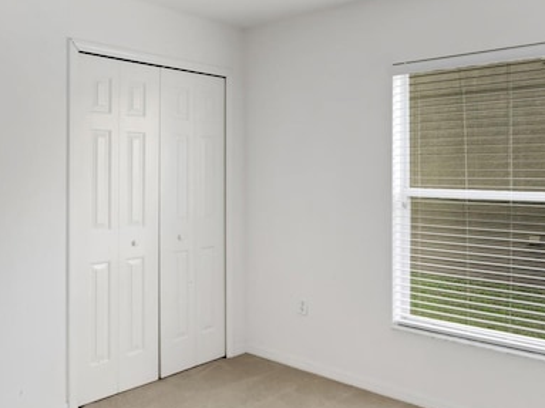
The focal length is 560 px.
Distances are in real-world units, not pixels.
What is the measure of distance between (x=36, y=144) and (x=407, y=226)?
221 cm

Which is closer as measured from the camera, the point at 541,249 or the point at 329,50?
the point at 541,249

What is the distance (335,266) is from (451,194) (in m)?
0.92

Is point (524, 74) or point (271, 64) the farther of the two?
point (271, 64)

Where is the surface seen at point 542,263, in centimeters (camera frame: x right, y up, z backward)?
(139, -30, -299)

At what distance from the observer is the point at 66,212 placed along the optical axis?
10.3ft

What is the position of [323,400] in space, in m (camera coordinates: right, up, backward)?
(0.30, -1.17, -3.49)

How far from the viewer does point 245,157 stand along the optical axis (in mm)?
4269

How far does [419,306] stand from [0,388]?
2.37m

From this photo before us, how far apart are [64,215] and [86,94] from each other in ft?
2.34

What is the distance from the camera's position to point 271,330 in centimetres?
419

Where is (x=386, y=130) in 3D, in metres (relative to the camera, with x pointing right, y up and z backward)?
(0.70, 0.46, -3.47)

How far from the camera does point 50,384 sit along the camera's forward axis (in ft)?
10.2

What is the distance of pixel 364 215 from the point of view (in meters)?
3.61

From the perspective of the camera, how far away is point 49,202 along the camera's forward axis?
3.07 m

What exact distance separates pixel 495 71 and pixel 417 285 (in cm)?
131

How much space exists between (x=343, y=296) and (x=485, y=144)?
1321 millimetres

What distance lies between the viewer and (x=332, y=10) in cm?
367

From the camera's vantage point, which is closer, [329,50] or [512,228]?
[512,228]

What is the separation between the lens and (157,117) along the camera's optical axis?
3.63 meters

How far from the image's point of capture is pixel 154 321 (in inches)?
146
